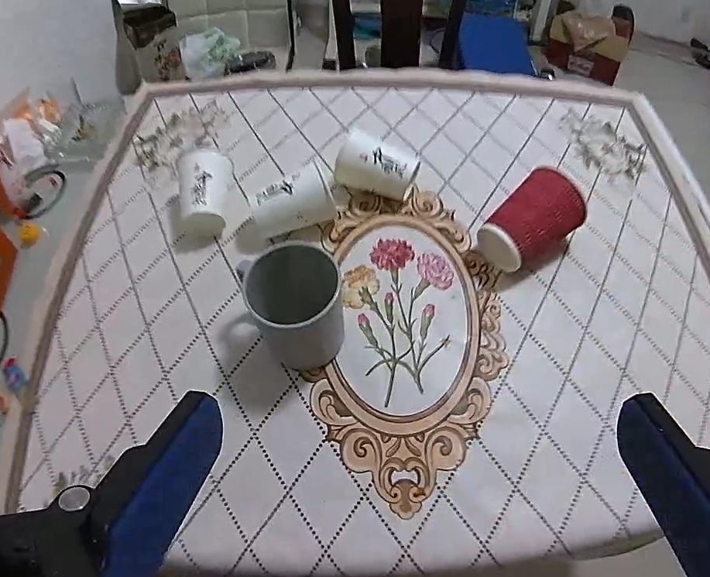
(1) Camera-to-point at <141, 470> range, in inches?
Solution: about 3 in
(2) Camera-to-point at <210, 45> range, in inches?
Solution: about 48 in
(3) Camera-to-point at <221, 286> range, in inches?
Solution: about 21 in
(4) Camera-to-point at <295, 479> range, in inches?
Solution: about 16 in
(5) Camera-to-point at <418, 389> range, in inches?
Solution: about 18 in
